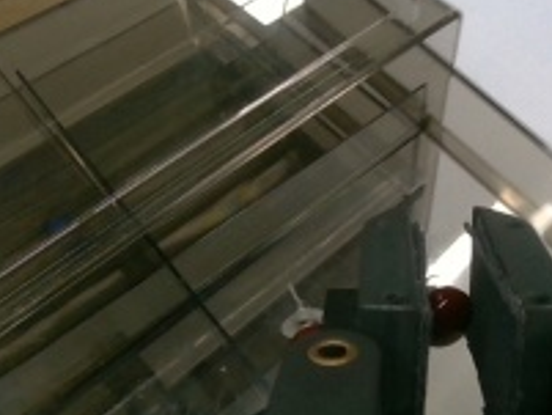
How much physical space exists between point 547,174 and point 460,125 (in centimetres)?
3.0

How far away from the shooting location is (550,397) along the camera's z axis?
0.233 ft

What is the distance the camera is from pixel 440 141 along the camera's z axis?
0.504ft

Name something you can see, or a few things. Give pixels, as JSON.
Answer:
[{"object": "small dark red knob", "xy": [446, 306]}]

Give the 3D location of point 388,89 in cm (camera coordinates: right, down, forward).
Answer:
(2.6, -2.7, 13.5)

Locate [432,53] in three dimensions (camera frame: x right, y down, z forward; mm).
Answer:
(35, -34, 130)

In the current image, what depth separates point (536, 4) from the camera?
27.7 cm

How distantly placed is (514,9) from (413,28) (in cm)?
18.1

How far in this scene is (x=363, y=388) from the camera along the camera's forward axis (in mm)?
65

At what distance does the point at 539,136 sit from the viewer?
234 mm

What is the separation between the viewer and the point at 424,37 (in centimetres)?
12.6

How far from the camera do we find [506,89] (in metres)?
0.250

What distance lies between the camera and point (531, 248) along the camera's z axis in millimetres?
87
